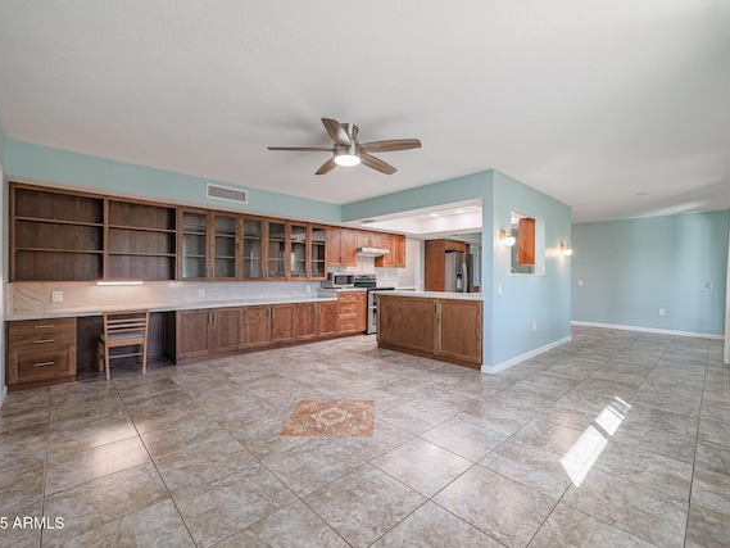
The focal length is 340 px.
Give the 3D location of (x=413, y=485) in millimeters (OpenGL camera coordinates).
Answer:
(289, -1225, -1976)

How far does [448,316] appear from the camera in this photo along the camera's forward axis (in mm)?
4640

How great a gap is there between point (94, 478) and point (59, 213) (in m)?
3.60

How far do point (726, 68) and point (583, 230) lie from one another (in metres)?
6.66

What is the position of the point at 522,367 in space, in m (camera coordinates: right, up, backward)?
(2.08, -1.23, -4.40)

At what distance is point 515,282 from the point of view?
4598 millimetres

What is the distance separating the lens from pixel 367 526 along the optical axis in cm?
167

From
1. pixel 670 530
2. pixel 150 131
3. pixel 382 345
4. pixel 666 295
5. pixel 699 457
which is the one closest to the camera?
pixel 670 530

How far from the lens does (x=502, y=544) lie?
153 cm

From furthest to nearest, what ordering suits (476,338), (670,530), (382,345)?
(382,345)
(476,338)
(670,530)

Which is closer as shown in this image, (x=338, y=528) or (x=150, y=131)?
(x=338, y=528)

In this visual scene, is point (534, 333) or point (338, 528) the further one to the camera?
point (534, 333)

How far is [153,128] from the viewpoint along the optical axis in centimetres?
324

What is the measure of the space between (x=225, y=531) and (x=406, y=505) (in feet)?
2.92

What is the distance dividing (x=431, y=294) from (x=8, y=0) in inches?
174

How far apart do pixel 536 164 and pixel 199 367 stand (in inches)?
192

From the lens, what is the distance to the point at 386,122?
2925 mm

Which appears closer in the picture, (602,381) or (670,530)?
(670,530)

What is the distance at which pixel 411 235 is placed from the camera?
8037 mm

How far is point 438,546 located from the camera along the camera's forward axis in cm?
153

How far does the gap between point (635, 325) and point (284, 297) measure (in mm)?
7468

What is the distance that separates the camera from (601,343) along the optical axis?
19.4 ft

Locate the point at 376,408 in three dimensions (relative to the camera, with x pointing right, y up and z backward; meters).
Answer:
(0.12, -1.22, -3.11)
